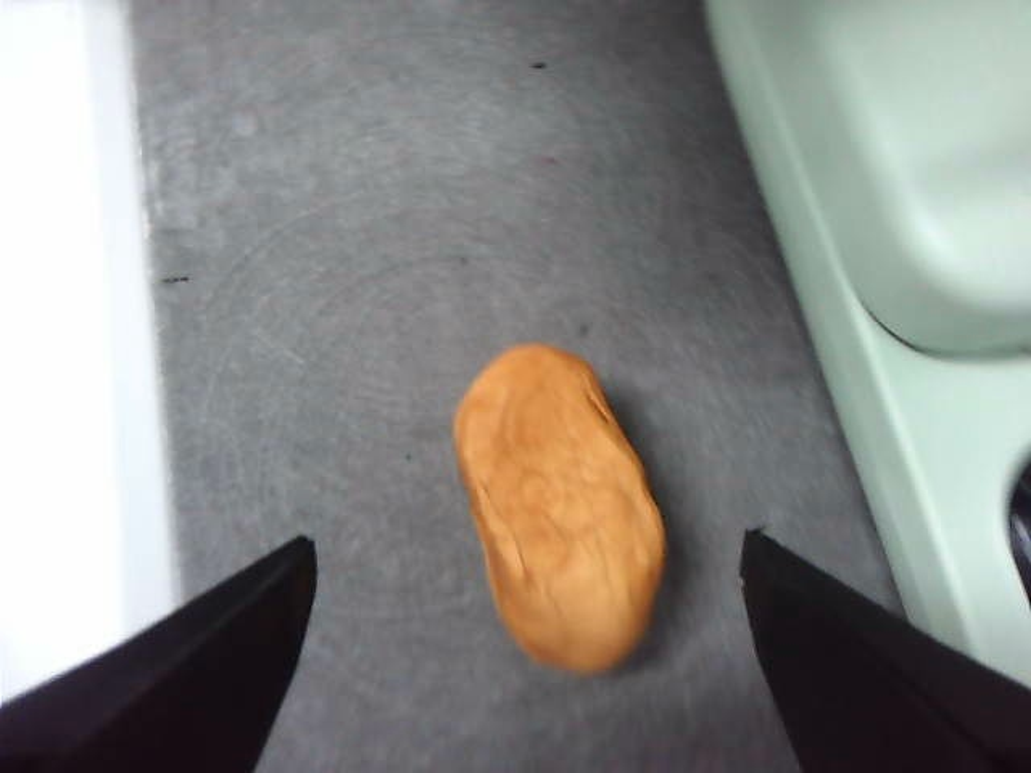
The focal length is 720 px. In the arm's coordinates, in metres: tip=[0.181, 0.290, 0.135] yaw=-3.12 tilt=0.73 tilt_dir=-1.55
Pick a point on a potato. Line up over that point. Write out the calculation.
Potato: at (567, 519)
Going straight down, the gripper lands at: (527, 592)
Offset right in the image ≈ 0.010 m
Offset up in the image ≈ 0.020 m
Image right, in the arm's axes = (cos(yaw), sin(yaw)) = (cos(-3.12), sin(-3.12)) = (-1.000, -0.022)
Image up, in the arm's axes = (-sin(yaw), cos(yaw)) = (0.022, -1.000)
Move = offset right × image right + offset up × image up = 0.010 × (-1.000, -0.022) + 0.020 × (0.022, -1.000) = (-0.010, -0.020) m
Goal = tip + move = (0.181, 0.290) + (-0.010, -0.020) = (0.171, 0.270) m
Distance to move = √((-0.010)² + (-0.020)²) = 0.022 m
Lined up already (within 0.02 m)? 0.022 ≥ 0.02, so no
